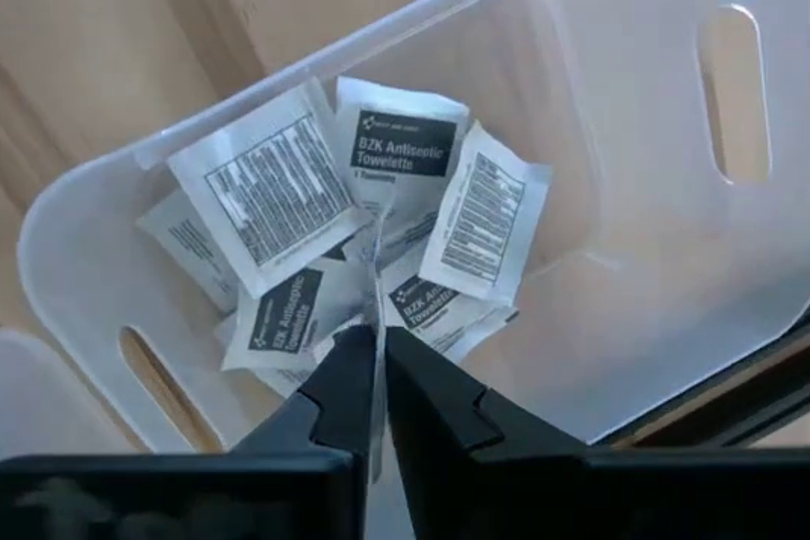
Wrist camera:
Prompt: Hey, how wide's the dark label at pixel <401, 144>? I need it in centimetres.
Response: That'd be about 2cm.

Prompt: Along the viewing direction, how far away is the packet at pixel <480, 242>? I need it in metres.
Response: It's roughly 0.18m from the lens.

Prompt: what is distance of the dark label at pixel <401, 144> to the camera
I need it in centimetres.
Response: Around 18cm.

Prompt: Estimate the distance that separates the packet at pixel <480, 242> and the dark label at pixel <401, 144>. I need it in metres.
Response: Roughly 0.05m.

